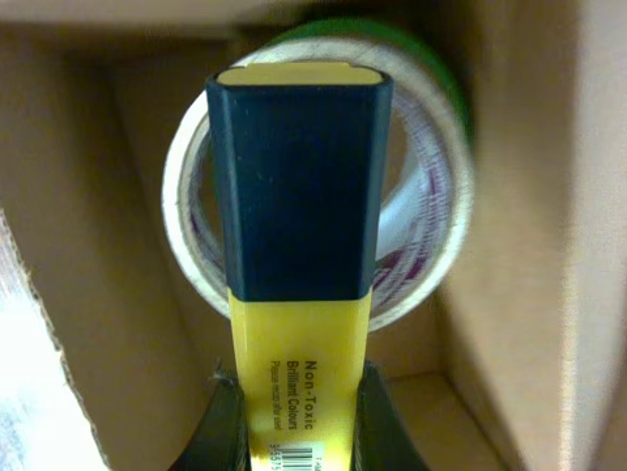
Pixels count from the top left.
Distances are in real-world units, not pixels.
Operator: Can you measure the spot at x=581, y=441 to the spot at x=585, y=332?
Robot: 43 mm
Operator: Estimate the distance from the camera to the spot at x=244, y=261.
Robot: 66 mm
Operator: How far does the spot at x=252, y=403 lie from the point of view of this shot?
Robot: 78 mm
